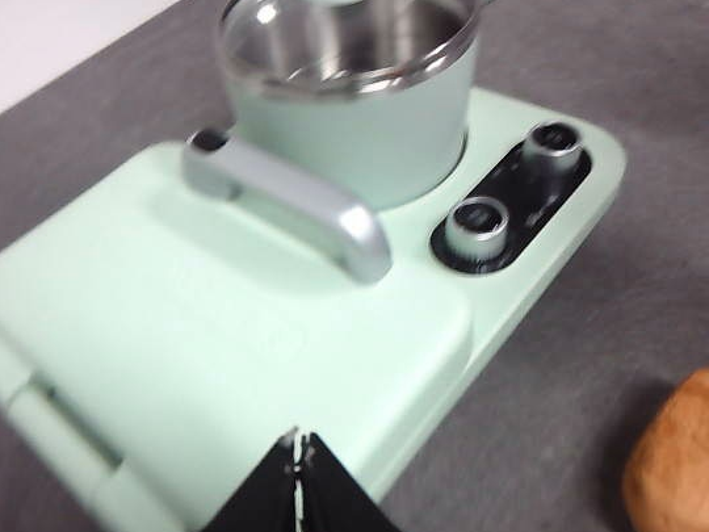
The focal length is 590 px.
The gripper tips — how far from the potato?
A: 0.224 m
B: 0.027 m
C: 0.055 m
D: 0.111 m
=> A
